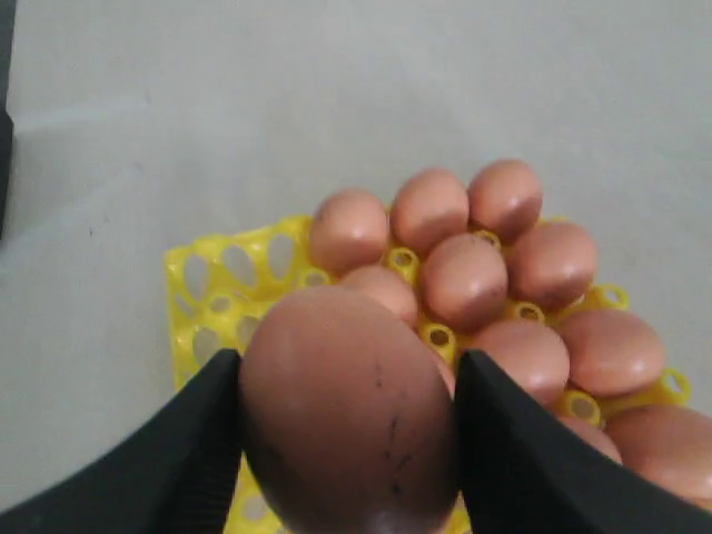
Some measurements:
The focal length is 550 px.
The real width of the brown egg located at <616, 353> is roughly 4 centimetres.
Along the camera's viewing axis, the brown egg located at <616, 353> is 24 centimetres out.
